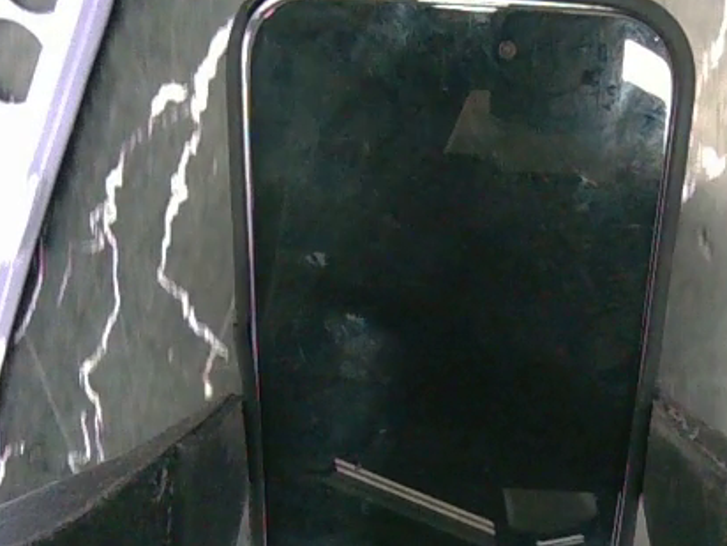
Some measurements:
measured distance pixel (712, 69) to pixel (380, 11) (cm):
5.7
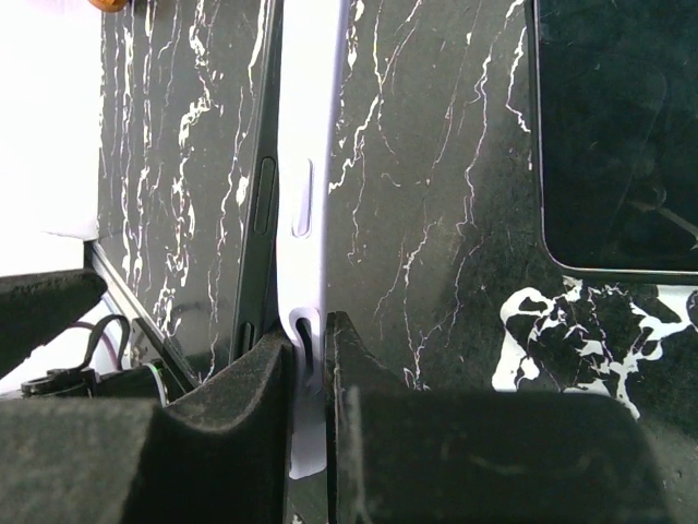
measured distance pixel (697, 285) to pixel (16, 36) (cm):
64.2
